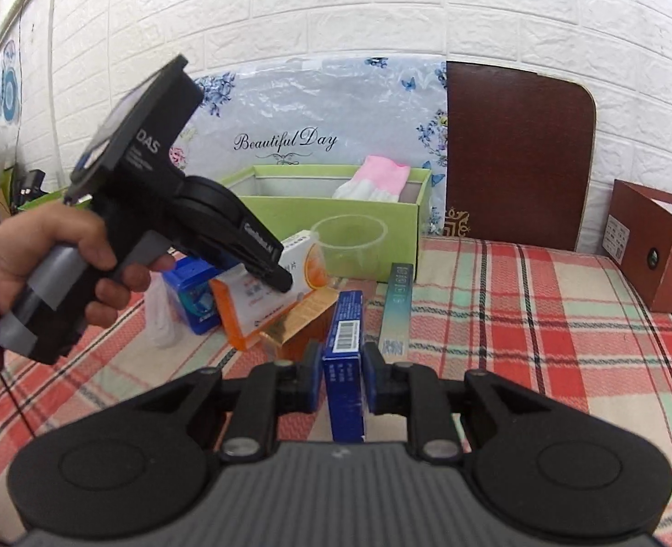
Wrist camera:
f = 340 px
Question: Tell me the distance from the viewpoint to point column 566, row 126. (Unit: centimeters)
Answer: 35 centimeters

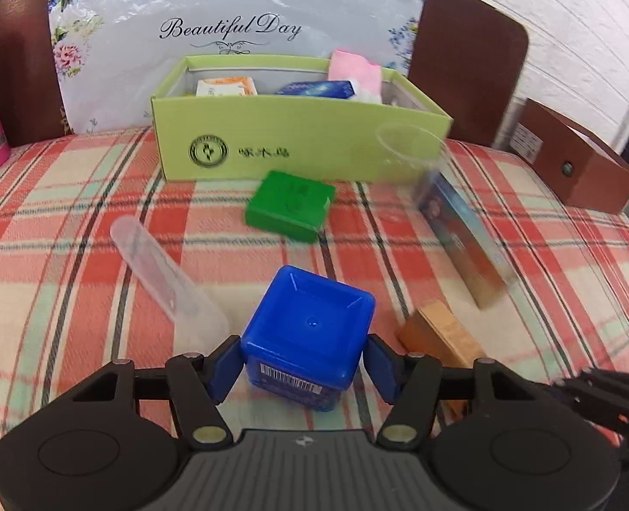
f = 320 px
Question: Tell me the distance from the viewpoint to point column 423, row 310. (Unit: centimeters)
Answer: 19 centimeters

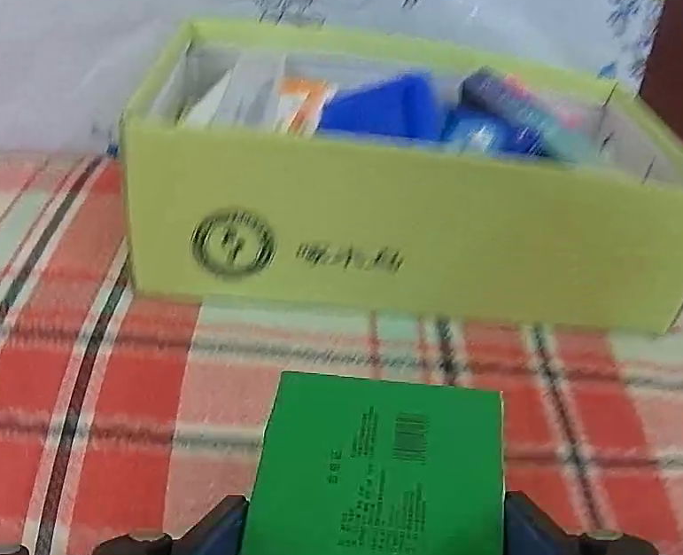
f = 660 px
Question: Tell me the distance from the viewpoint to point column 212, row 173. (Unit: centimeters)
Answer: 26 centimeters

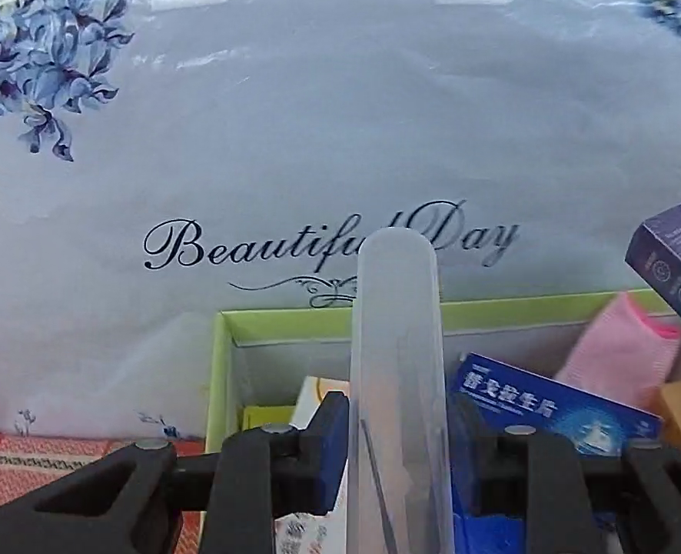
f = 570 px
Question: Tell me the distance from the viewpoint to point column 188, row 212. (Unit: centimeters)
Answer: 24 centimeters

